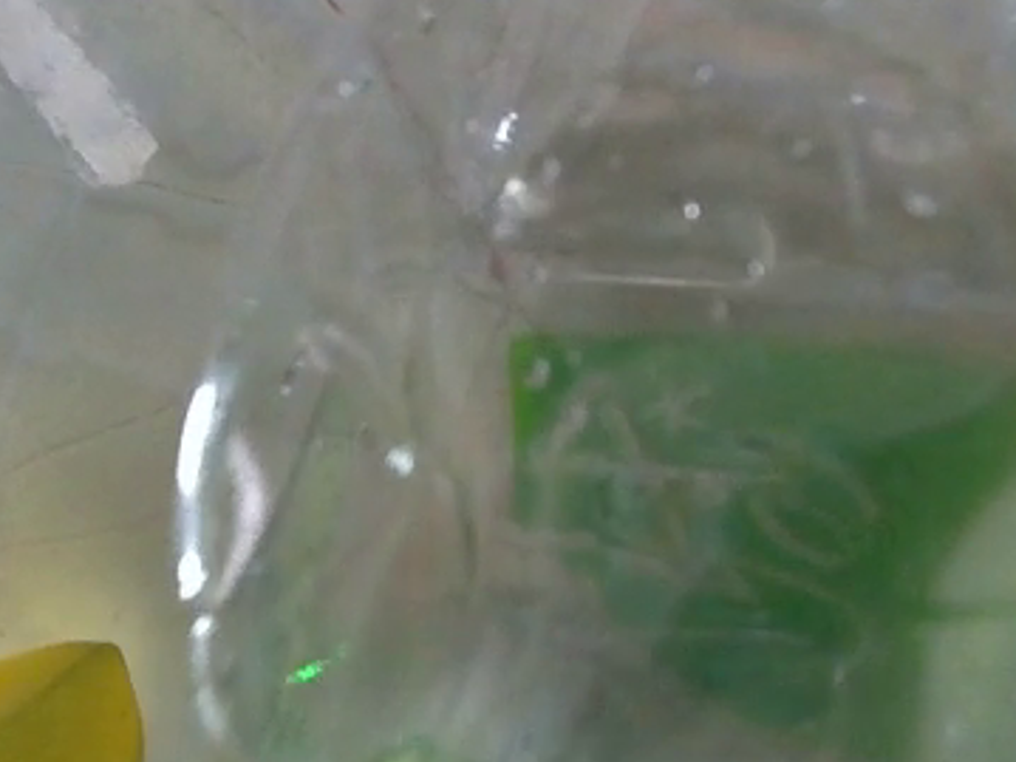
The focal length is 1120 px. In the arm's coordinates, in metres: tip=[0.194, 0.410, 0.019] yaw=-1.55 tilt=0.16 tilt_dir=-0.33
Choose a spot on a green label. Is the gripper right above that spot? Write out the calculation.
Green label: pixel (810, 446)
Where the gripper would land: (587, 698)
Gap right in the image ≈ 0.017 m
Gap up in the image ≈ 0.024 m
Image right, in the arm's axes = (cos(yaw), sin(yaw)) = (cos(-1.55), sin(-1.55)) = (0.021, -1.000)
Image up, in the arm's axes = (-sin(yaw), cos(yaw)) = (1.000, 0.021)
Move = gap right × image right + gap up × image up = 0.017 × (0.021, -1.000) + 0.024 × (1.000, 0.021) = (0.024, -0.016) m
Goal = tip + move = (0.194, 0.410) + (0.024, -0.016) = (0.218, 0.394) m
Distance to move = √(0.024² + (-0.016)²) = 0.029 m
Lined up (within 0.02 m)? 0.029 ≥ 0.02, so no
